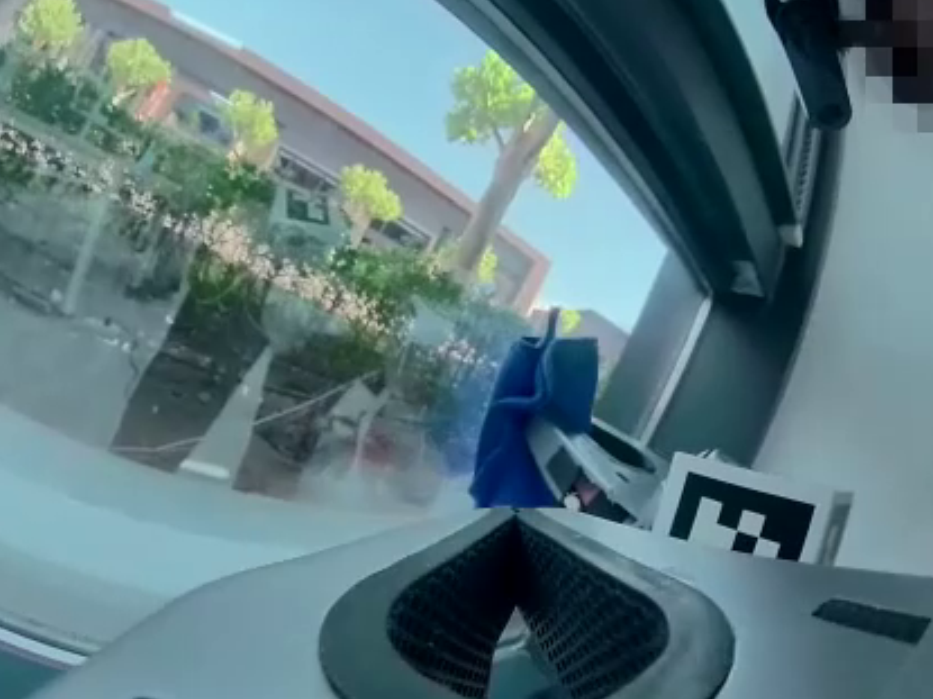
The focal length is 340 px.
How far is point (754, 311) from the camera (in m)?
0.39
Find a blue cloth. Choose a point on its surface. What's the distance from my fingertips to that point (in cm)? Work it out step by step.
Where the fingertips would meet: pixel (530, 501), depth ≈ 11.0 cm
Blue cloth: pixel (547, 376), depth ≈ 22.7 cm
Forward = object depth − fingertip depth = 22.7 − 11.0 = 11.7 cm
Right of the fingertips ≈ 1.9 cm
Down from the fingertips ≈ -3.2 cm
Straight-line distance = √(forward² + right² + down²) = √(11.7² + 1.9² + (-3.2)²) = 12.3 cm
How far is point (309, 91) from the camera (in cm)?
16.7
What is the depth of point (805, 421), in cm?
33.1
